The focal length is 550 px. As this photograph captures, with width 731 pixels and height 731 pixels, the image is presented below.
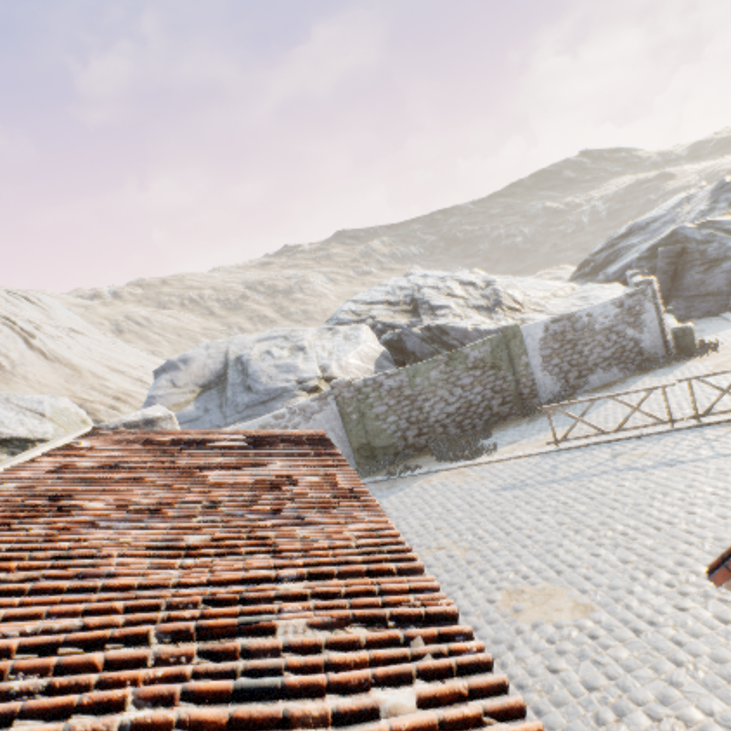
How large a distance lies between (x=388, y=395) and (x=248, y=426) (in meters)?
4.71

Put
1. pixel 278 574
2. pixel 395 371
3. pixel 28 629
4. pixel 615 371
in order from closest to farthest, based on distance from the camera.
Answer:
pixel 28 629
pixel 278 574
pixel 395 371
pixel 615 371

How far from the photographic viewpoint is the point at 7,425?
15669 mm

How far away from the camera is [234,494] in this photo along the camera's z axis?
602 centimetres

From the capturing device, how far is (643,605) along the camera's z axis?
24.6ft

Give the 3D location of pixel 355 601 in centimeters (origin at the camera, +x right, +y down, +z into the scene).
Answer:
(-5, 152, 351)

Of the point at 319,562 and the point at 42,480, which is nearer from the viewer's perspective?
the point at 319,562

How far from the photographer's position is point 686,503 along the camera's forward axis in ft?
32.3

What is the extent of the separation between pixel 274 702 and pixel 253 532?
7.77ft

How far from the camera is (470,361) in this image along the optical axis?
19251mm

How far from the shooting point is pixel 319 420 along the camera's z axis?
18.3m

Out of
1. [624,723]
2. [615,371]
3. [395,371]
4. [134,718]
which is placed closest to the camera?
[134,718]

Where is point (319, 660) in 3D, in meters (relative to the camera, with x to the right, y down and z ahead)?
(-0.23, 1.56, 2.88)

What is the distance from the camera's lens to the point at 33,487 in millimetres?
6200

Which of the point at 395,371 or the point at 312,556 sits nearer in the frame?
the point at 312,556

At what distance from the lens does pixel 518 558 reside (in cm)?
987

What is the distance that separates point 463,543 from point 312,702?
9172mm

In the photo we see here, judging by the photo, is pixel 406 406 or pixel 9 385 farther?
pixel 9 385

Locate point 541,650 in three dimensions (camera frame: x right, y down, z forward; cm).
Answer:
(241, 390, 731)

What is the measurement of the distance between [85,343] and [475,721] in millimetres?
51465

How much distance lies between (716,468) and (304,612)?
1063 centimetres

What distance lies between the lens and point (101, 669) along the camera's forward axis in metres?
2.85

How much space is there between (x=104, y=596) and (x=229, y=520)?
5.50 ft
